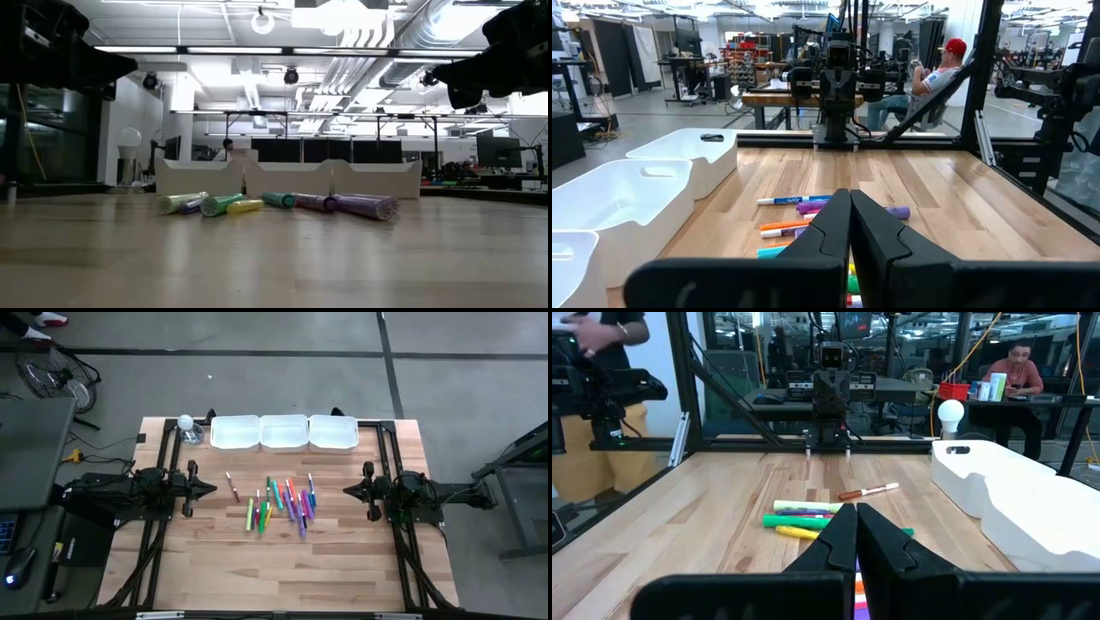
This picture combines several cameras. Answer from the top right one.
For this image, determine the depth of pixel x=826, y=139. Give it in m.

Around 0.762 m.

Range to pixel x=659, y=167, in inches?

It's roughly 18.0 in from the lens.

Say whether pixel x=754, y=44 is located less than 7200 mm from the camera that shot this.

yes

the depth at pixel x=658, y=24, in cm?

I'd say 448.7 cm.

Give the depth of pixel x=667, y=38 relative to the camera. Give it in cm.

About 455.5 cm from the camera.

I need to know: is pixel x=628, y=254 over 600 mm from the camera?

no

